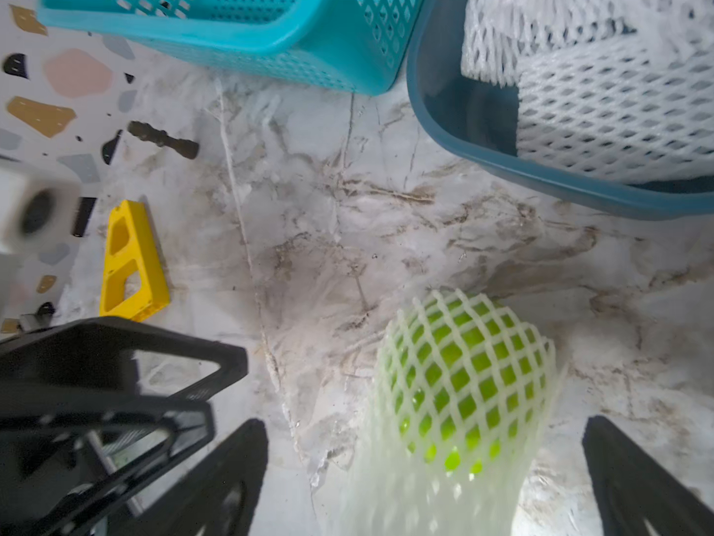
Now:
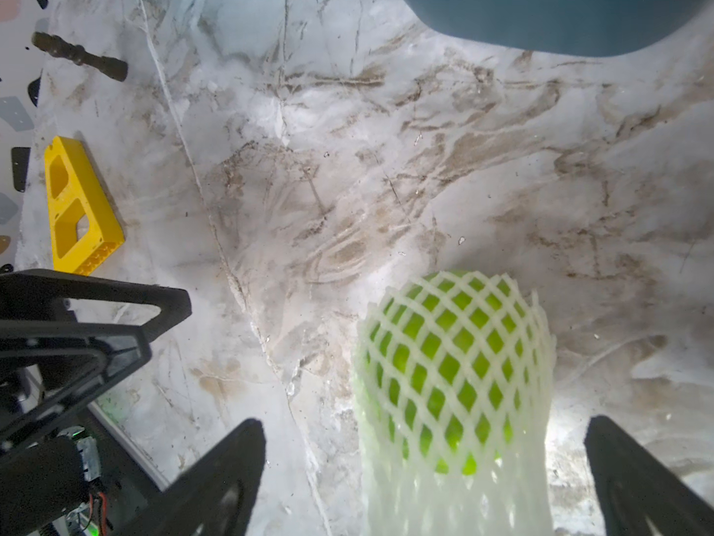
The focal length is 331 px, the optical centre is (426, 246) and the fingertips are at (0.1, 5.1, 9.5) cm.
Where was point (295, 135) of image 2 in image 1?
[346, 234]
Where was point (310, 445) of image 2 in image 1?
out of view
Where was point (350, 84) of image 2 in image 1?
[402, 198]
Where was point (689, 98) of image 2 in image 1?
out of view
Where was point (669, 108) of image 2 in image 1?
[698, 269]
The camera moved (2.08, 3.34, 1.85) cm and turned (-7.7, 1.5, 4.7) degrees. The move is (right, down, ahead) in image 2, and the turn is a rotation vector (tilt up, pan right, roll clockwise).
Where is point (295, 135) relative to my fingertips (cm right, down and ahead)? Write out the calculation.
Match in image 1: (346, 234)
Lens distortion: small, but non-square pixels can throw off triangulation
Depth ≈ 22.1 cm
Right of the camera ≈ -8.8 cm
Down from the camera ≈ -6.9 cm
From the fingertips = (right, down, depth) - fingertips = (-8.8, -6.9, 22.1) - (0.1, 5.1, 9.5) = (-8.9, -12.0, 12.6) cm
Is that point where the fingertips would close? no
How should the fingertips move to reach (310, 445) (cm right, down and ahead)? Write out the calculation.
Match in image 1: out of view, so can't triangulate
Depth ≈ 21.6 cm
Right of the camera ≈ -7.6 cm
Down from the camera ≈ 12.1 cm
From the fingertips = (right, down, depth) - fingertips = (-7.6, 12.1, 21.6) - (0.1, 5.1, 9.5) = (-7.7, 7.0, 12.1) cm
Is that point where the fingertips would close? no
